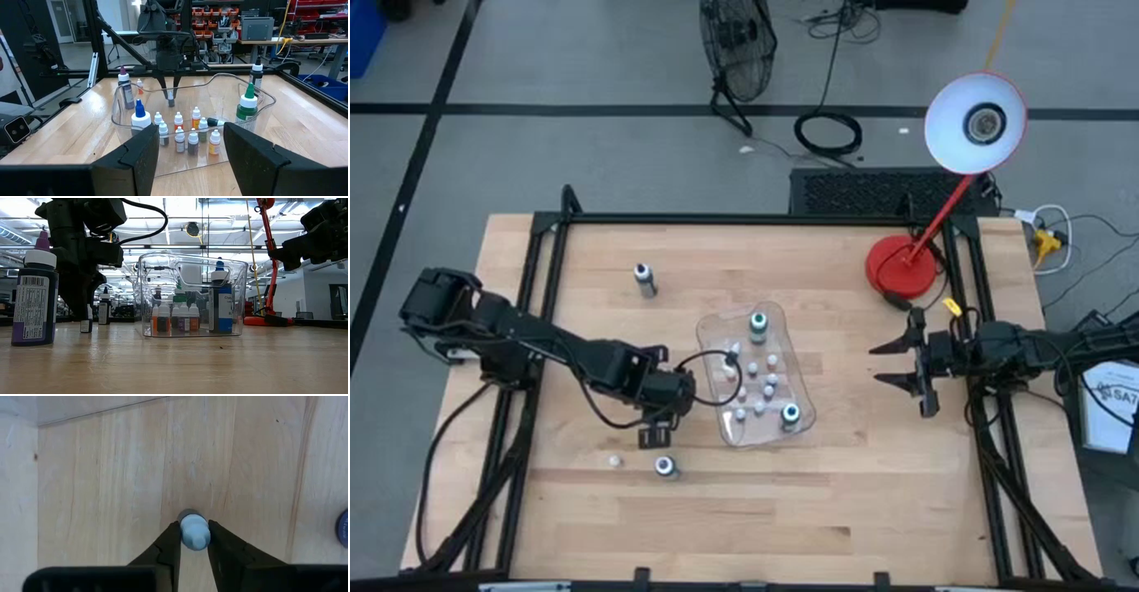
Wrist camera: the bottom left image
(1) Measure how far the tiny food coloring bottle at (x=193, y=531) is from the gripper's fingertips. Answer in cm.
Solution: 1.7
